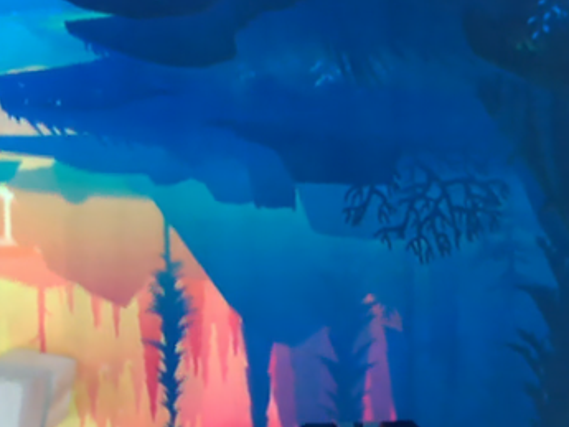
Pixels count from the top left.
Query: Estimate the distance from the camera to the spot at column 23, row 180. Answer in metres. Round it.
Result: around 0.36 meters
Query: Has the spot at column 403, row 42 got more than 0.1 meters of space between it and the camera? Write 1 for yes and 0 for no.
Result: 1
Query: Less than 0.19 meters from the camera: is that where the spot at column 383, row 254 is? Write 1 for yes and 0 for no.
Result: 0
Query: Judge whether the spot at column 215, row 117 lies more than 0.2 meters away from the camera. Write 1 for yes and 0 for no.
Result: 1
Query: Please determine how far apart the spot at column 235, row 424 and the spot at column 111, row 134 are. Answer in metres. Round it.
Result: around 0.15 meters
